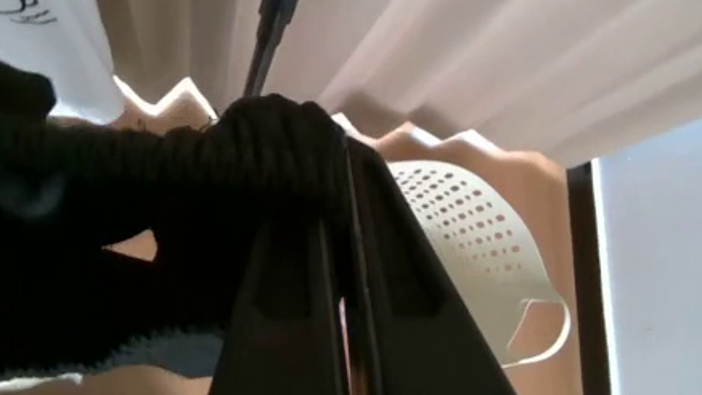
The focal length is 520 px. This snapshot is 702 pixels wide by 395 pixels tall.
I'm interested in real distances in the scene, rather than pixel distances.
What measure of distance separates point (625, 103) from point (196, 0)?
3.032ft

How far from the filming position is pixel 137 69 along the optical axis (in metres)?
1.033

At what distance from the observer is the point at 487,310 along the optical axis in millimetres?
1152

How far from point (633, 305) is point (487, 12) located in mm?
884

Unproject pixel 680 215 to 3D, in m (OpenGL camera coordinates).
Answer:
(0.728, -0.039, -1.248)

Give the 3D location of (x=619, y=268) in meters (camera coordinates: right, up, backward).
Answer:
(0.667, -0.177, -1.396)

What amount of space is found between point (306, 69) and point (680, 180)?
874 millimetres

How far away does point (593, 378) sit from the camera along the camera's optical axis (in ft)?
4.643

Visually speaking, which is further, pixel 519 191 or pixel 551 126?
pixel 519 191

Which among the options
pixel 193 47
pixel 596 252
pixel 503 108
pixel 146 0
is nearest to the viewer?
pixel 146 0

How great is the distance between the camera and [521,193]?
1.532 metres

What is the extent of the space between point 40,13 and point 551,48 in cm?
82.6

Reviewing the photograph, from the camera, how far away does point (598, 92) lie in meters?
1.136

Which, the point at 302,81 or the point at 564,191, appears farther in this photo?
the point at 564,191

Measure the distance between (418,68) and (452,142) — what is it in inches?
19.01

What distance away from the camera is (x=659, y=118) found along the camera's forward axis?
4.026 ft

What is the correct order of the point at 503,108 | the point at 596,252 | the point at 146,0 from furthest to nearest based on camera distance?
the point at 596,252
the point at 503,108
the point at 146,0

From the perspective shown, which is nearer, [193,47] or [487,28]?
[487,28]

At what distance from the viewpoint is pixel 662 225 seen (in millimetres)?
1286

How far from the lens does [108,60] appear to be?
778 millimetres

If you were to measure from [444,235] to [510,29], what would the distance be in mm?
562

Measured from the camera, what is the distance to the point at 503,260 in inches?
46.19

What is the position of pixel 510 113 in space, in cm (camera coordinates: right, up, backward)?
(37.3, 20.2, -128.0)
